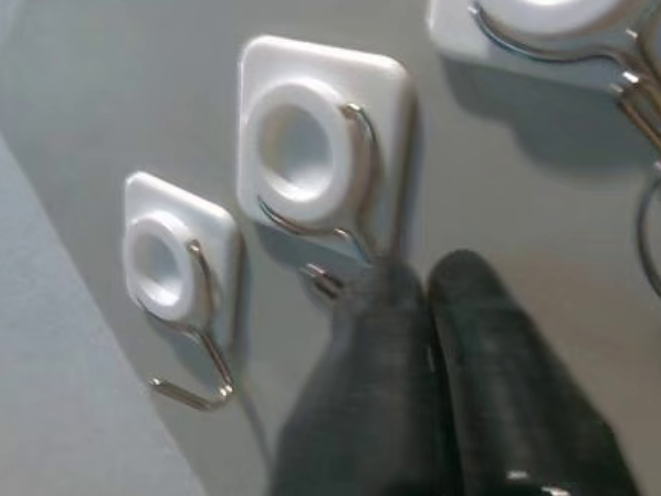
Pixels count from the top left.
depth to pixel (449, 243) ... 11.9 centimetres
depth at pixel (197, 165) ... 15.6 centimetres
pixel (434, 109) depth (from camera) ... 11.1 centimetres
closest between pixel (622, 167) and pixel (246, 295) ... pixel (622, 167)
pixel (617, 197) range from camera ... 9.6 centimetres
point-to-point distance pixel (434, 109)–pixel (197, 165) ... 6.9 centimetres
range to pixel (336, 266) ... 13.5 centimetres
